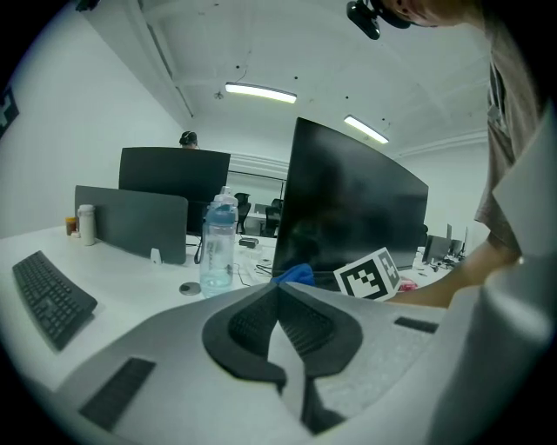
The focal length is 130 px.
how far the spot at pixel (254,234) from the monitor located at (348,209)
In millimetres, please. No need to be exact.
About 3362 millimetres
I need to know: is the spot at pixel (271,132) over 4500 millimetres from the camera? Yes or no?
No
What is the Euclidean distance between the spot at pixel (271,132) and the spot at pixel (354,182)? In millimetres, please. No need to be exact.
About 3662 millimetres
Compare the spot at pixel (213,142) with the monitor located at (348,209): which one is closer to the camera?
The monitor located at (348,209)
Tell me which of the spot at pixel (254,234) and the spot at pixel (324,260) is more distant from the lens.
The spot at pixel (254,234)
